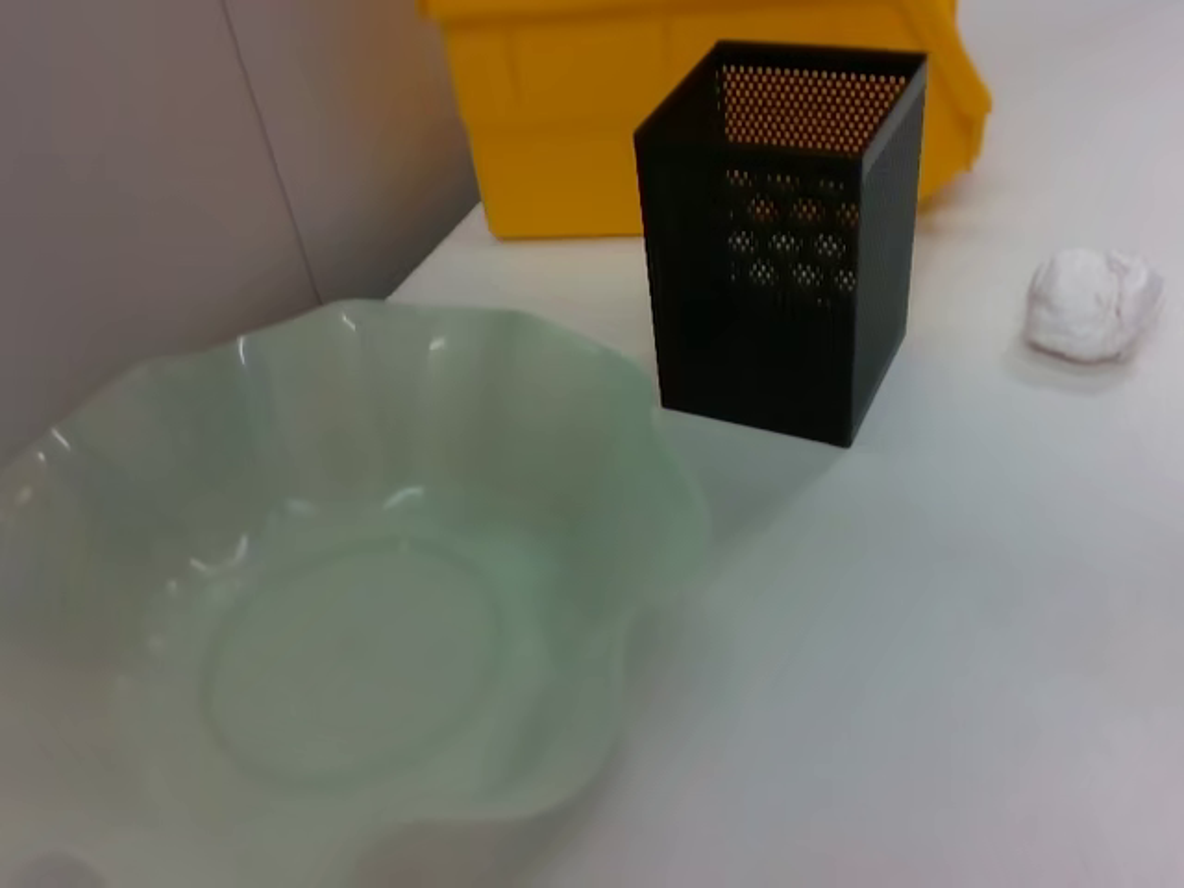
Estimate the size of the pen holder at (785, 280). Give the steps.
Physical size ~ 12.9 cm
Edges: (757, 428), (785, 44)
Size in the image = sqrt((785 - 757)**2 + (428 - 44)**2) = 385 px
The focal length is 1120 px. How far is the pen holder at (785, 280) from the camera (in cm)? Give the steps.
Distance from the camera = focal length * physical size / size in the image = 1120 * 12.9 / 385 = 37.5 cm
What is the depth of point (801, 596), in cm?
33.9
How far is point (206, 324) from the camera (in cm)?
44.3
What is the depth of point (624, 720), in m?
0.312
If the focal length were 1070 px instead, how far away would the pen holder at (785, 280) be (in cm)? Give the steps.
Distance from the camera = focal length * physical size / size in the image = 1070 * 12.9 / 385 = 35.9 cm
